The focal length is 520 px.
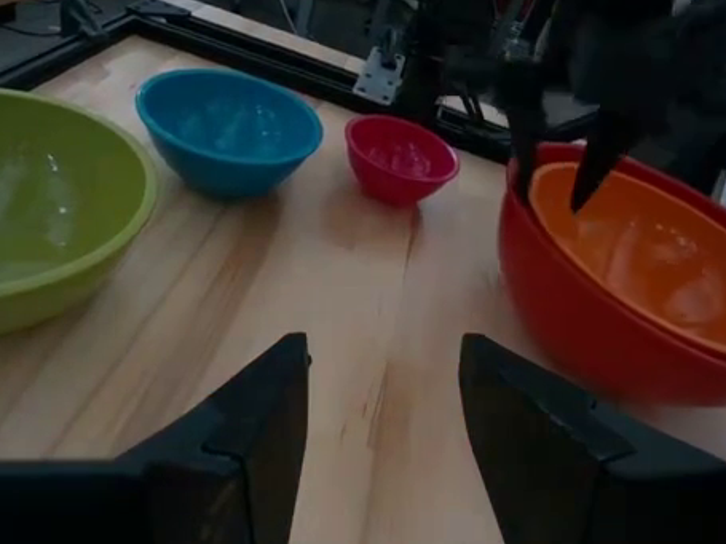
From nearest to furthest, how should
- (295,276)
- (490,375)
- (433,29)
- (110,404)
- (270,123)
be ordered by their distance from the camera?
(490,375)
(110,404)
(295,276)
(270,123)
(433,29)

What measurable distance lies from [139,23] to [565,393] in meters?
0.707

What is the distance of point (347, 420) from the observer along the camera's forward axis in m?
0.325

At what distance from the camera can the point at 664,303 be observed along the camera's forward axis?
0.429 metres

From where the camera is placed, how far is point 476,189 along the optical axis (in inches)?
23.19

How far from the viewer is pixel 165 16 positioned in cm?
65.8

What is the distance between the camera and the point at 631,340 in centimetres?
31.3

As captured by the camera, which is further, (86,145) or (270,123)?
(270,123)

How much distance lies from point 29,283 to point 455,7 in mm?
493

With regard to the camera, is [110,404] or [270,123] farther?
[270,123]

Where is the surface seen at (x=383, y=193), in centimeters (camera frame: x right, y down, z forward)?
(2.0, -7.5, 49.9)

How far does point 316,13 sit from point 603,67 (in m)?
3.347

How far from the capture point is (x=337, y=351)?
36.3 cm

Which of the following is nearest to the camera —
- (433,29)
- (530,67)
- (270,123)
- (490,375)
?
(490,375)

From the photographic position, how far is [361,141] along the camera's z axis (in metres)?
0.527

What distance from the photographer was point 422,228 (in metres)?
0.501

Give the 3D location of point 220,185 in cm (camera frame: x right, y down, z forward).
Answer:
(-11.6, -7.0, 41.8)

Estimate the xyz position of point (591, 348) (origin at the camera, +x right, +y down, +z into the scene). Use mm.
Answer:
(148, 50, 338)

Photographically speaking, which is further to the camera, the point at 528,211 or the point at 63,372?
the point at 528,211

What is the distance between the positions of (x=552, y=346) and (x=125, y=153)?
0.323 metres

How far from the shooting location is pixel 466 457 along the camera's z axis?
33.2 cm

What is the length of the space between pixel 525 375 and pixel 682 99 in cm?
28.6

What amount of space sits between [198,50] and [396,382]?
1.639 feet
